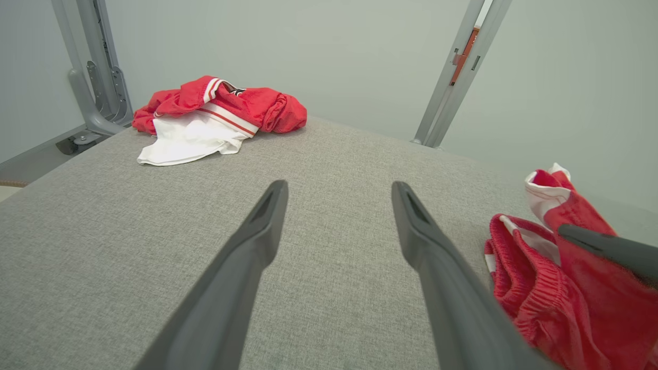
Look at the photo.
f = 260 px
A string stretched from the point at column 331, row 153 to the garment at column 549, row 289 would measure 26.7 cm.
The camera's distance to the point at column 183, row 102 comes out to 32.5 cm.
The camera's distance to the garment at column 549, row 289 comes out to 17.3 cm.
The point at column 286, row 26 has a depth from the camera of 65.6 cm.
